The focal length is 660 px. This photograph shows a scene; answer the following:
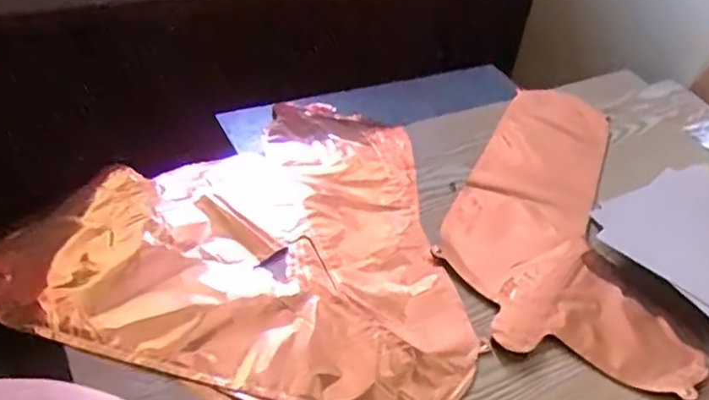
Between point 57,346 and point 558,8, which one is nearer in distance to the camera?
point 57,346

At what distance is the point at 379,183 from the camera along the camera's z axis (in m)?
0.681

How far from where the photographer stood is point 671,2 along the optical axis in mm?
1346

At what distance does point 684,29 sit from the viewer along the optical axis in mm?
1386

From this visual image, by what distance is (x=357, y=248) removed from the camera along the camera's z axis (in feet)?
1.993

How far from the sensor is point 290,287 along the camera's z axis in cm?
56.1

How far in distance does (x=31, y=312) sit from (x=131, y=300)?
0.252 feet

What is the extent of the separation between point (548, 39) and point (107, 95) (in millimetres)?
879

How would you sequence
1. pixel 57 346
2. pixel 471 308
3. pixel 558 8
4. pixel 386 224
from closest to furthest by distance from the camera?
pixel 57 346, pixel 471 308, pixel 386 224, pixel 558 8

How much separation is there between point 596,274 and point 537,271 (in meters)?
0.059

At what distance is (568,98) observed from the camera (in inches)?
32.19

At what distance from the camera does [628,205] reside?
641 mm

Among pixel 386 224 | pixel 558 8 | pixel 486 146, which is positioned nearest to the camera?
pixel 386 224

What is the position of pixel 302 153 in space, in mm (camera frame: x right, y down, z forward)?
(-56, -50, 709)

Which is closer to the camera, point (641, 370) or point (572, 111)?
point (641, 370)

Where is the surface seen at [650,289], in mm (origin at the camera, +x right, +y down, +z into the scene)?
(270, 82, 590)

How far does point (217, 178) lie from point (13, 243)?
184 millimetres

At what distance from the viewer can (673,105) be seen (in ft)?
2.786

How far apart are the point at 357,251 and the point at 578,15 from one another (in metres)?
0.931

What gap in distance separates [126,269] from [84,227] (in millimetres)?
63

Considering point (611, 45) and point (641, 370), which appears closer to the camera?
point (641, 370)

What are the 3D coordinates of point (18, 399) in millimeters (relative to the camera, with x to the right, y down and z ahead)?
(-184, 110, 364)

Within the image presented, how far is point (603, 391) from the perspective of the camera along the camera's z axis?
0.509m
